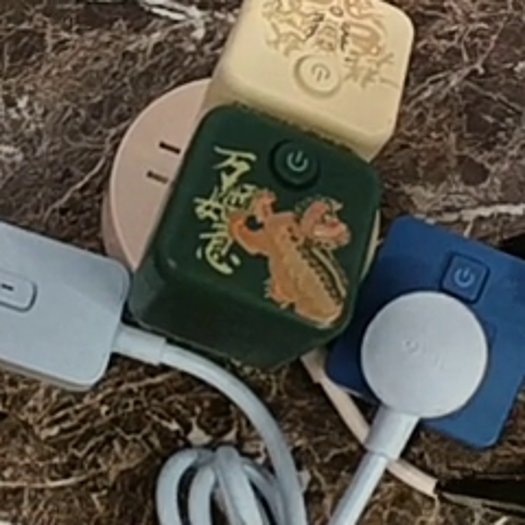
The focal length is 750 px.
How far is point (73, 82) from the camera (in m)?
0.30
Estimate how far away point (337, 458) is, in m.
0.27
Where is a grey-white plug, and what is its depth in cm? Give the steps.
Pixel: (425, 344)
Endpoints: (364, 375), (484, 375)
Size in pixels = 484 − 364 = 120 px
Physical size ≈ 3.4 cm
Depth = focal length × physical size ÷ size in pixels = 750 × 3.4 ÷ 120 = 21.2 cm
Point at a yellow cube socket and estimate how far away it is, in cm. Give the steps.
Pixel: (313, 57)
Endpoints: (232, 31), (404, 83)
Size in pixels = √((404 − 232)² + (83 − 31)²) = 180 px
Physical size ≈ 5.6 cm
Depth = focal length × physical size ÷ size in pixels = 750 × 5.6 ÷ 180 = 23.3 cm
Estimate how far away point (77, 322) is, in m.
0.23
